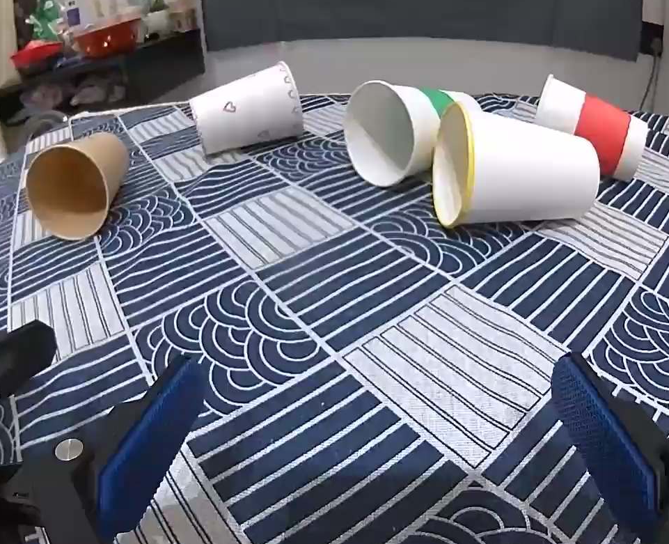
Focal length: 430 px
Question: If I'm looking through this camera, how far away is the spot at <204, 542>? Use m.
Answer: about 0.116 m

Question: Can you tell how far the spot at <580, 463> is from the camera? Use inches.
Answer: about 4.8 in

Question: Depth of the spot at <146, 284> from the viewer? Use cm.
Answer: about 22.5 cm

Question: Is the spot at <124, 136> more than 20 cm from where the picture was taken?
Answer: yep

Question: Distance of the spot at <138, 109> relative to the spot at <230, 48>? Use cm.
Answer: about 62.3 cm

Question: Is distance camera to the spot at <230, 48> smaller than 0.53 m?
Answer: nope

